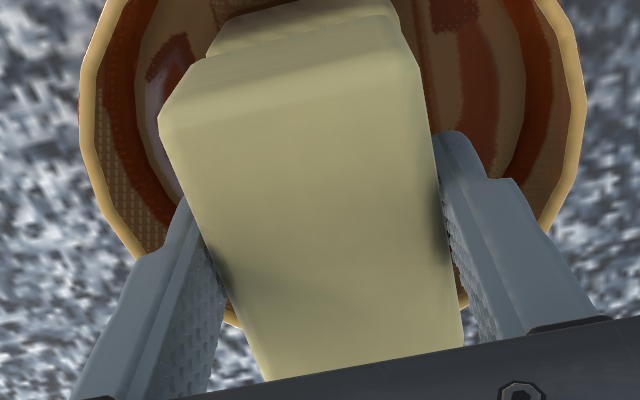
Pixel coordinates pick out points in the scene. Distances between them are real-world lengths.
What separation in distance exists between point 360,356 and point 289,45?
78 mm

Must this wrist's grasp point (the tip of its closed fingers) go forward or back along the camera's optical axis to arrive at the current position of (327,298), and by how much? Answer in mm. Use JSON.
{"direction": "back", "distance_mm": 21}

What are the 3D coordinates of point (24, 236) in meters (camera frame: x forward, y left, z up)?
(0.234, 0.123, -0.015)

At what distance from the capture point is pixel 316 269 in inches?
5.03

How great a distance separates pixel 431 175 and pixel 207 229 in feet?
0.164

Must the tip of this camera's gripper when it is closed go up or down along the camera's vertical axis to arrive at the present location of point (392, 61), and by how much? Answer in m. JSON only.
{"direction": "up", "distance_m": 0.024}

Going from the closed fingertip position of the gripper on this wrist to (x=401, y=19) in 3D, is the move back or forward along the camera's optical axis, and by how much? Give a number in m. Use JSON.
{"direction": "forward", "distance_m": 0.032}

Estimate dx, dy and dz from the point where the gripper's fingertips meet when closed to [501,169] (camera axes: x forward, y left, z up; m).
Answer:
(0.055, -0.065, 0.009)

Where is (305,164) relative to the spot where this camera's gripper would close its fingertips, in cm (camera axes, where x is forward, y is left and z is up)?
(-3.8, 0.5, 0.5)

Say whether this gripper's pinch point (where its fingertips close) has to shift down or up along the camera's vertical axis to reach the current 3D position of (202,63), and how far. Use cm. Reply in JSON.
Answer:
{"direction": "up", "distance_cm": 3.0}

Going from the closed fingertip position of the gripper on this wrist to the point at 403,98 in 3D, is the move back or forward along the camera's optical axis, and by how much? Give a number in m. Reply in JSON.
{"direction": "back", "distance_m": 0.045}

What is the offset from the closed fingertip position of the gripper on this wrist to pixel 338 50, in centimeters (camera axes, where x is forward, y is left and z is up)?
(-3.9, -0.2, 2.8)

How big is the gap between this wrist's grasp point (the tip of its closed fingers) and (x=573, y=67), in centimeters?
7.6

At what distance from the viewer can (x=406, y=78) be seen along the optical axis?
106 millimetres

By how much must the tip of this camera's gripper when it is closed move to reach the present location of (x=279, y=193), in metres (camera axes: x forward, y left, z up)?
(-0.035, 0.010, -0.001)

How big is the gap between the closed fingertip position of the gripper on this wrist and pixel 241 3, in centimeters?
7.4

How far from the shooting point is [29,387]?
27.9 cm

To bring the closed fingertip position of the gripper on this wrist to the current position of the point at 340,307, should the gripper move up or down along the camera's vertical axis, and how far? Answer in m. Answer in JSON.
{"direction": "down", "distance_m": 0.028}

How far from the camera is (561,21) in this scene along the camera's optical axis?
0.485ft
